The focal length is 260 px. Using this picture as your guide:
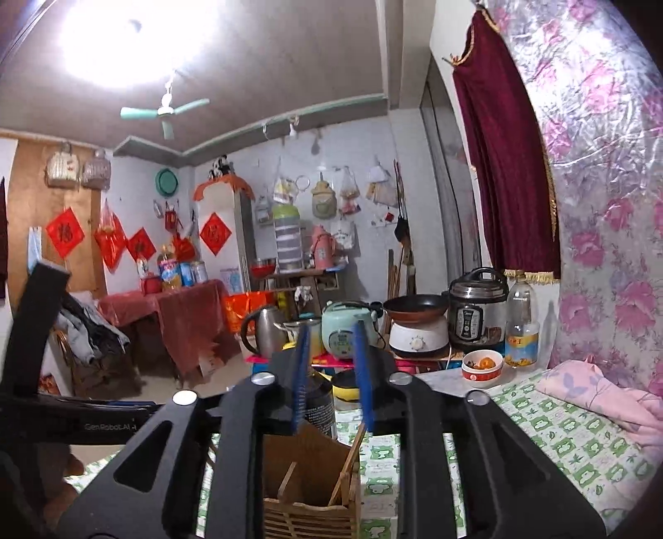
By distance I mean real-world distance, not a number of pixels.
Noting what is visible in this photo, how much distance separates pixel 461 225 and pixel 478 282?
1242mm

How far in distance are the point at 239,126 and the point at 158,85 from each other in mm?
1039

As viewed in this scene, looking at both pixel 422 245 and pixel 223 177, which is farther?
pixel 223 177

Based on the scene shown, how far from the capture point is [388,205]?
2.31 metres

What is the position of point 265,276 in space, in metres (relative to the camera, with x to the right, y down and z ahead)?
(-0.575, 0.093, 2.162)

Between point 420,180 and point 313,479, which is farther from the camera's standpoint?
point 420,180

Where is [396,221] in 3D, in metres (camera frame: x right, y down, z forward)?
(0.602, -0.410, 2.311)

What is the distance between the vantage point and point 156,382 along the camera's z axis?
5.139ft

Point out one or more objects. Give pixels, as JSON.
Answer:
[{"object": "holder", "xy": [311, 494]}, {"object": "chopstick", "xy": [353, 451]}]

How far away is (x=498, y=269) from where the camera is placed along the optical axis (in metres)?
0.87

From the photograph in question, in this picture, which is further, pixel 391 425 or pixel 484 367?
pixel 484 367

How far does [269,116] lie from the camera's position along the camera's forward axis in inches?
79.81

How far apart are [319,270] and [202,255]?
51.25 inches

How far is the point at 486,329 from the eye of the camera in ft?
2.41

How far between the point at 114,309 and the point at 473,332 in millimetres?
2203

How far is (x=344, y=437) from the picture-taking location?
1.418 feet

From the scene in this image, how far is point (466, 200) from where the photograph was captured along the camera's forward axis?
1.76 m

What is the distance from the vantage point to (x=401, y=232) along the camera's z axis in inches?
88.62
